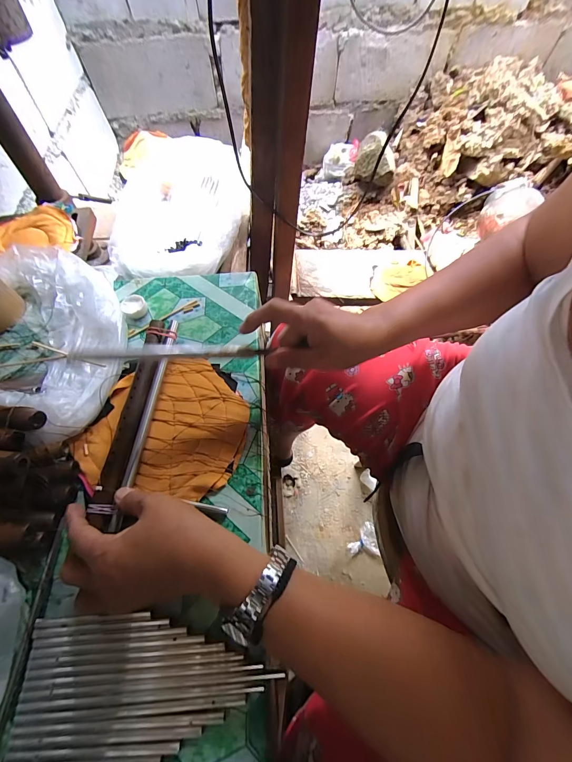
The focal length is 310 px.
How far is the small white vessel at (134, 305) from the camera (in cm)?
41.7
